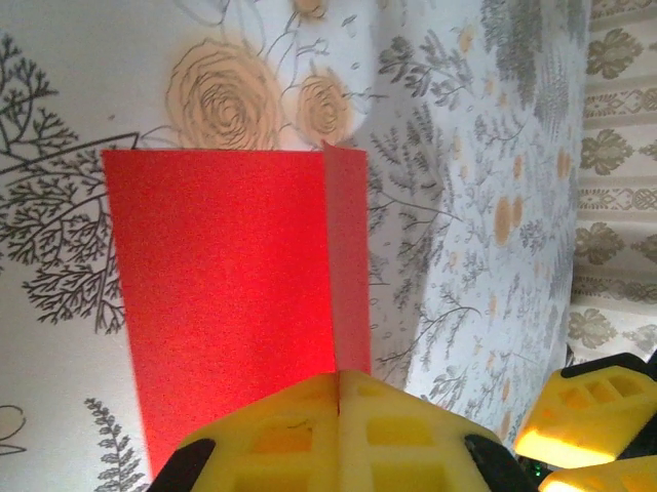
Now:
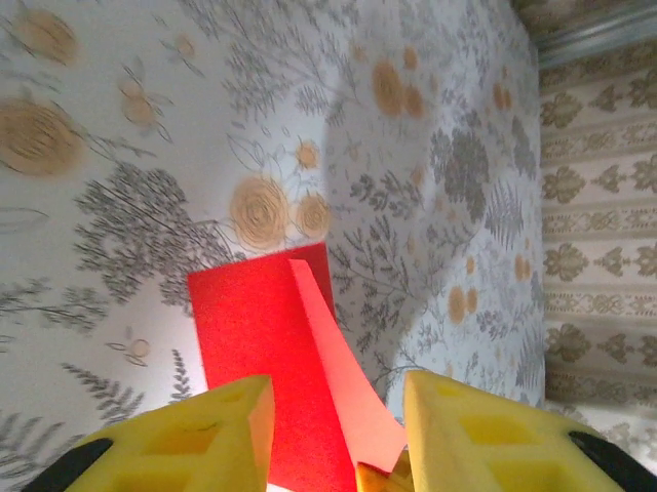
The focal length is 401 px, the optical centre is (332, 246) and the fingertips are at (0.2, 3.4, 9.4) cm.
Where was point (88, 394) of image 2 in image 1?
out of view
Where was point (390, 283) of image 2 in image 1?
[433, 205]
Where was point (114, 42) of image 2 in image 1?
out of view
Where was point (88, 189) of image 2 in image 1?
out of view
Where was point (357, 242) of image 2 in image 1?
[391, 150]
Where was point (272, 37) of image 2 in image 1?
out of view
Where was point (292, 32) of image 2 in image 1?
out of view
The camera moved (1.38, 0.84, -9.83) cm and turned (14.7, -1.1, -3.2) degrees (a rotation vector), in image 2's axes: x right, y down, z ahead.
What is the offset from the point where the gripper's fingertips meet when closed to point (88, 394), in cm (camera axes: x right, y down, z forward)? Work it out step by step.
Same point in image 1: out of view, so can't triangulate
Estimated depth: about 15.4 cm
Right of the camera = (x - centre x) * depth / focal length = (88 - 332) * 15.4 / 401 = -9.4 cm
Down from the camera = (y - centre y) * depth / focal length = (394 - 246) * 15.4 / 401 = 5.7 cm
Offset = (right, down, depth) - fingertips = (-9.4, 5.7, 15.4) - (0.2, 3.4, 9.4) = (-9.6, 2.3, 6.0) cm
If I closed now, would that point be between the fingertips? no
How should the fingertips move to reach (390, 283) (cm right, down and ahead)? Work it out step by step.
Same point in image 1: (433, 205)
Lens distortion: small
Corrected for the turn = (433, 205) rotated by (-14.7, 1.1, 3.2) degrees = (441, 315)
Parallax in x = 441 - 390 = 51 px
Pixels from centre = 441 - 332 = 109 px
Depth = (focal length * move right - pixels from centre * move ahead) / parallax = (401 * 1.38 - 109 * (-9.83)) / 51 = (553.38 - (-1071.47)) / 51 = 1624.85 / 51 = 31.9 cm
Right of the camera = (x - centre x) * depth / focal length = (390 - 332) * 31.9 / 401 = 4.6 cm
Down from the camera = (y - centre y) * depth / focal length = (283 - 246) * 31.9 / 401 = 2.9 cm
Offset = (right, down, depth) - fingertips = (4.6, 2.9, 31.9) - (0.2, 3.4, 9.4) = (4.4, -0.5, 22.5) cm
If I closed now, would that point be between the fingertips? no
